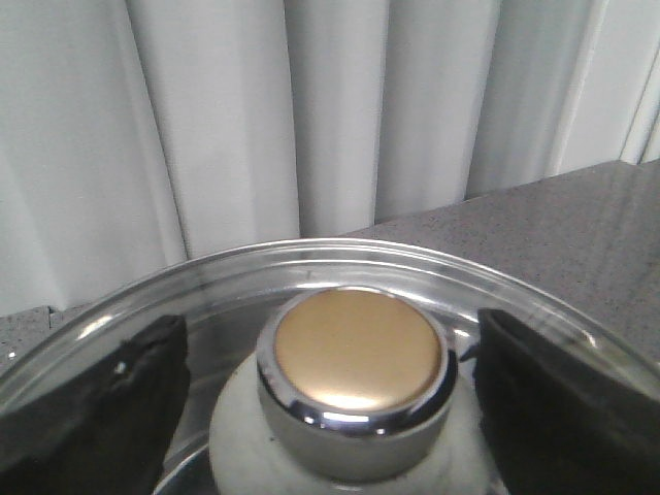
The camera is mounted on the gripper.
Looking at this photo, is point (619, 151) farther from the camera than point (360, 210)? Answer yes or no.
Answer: Yes
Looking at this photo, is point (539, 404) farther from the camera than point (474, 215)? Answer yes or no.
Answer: No
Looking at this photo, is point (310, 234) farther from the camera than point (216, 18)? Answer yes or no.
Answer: Yes
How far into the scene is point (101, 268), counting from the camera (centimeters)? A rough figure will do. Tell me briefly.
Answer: From the lens, point (101, 268) is about 41 centimetres away.
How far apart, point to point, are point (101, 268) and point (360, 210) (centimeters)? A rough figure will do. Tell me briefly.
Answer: A straight line from point (101, 268) to point (360, 210) would be 24 centimetres long.
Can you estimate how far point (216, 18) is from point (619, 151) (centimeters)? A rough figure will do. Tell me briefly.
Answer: distance from point (619, 151) to point (216, 18) is roughly 55 centimetres
